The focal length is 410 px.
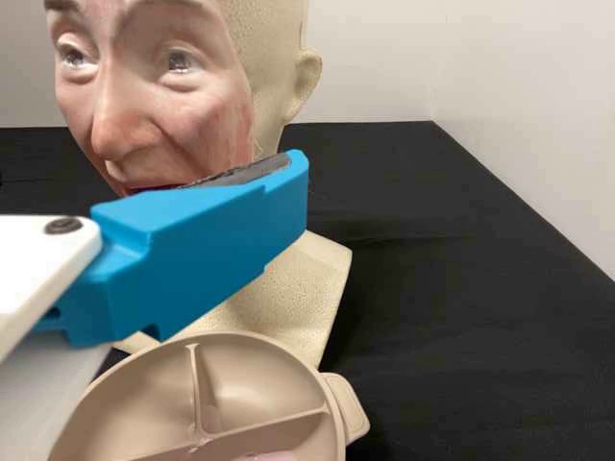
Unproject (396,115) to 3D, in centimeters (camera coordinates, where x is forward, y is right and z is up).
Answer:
(102.6, 20.5, 27.1)

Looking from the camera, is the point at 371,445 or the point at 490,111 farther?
the point at 490,111

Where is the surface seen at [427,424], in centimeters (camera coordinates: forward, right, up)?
(31.5, 8.5, -15.1)

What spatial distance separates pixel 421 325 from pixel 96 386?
280 millimetres

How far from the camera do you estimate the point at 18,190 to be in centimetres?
69.2

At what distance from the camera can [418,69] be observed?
0.973 metres

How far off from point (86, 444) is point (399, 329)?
0.875 ft

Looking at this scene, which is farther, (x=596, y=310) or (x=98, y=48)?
(x=596, y=310)

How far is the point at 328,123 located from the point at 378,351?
0.743 meters

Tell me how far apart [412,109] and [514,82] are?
366 mm

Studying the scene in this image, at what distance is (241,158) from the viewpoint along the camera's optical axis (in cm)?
26.2

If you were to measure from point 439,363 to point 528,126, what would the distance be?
1.415 feet

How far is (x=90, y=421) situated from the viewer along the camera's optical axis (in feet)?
0.934

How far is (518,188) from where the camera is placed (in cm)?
65.3

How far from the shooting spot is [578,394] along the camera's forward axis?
335mm

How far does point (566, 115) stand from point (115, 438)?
0.605 m

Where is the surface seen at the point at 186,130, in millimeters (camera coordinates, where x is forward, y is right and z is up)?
(226, -69, 52)

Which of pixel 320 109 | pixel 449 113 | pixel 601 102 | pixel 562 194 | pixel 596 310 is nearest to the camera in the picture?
pixel 596 310

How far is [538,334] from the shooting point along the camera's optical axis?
0.393m

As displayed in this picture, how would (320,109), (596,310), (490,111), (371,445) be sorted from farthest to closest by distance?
1. (320,109)
2. (490,111)
3. (596,310)
4. (371,445)

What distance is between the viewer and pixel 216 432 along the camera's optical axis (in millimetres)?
290

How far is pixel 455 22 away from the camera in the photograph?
2.900 ft

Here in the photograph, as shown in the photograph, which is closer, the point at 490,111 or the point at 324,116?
the point at 490,111
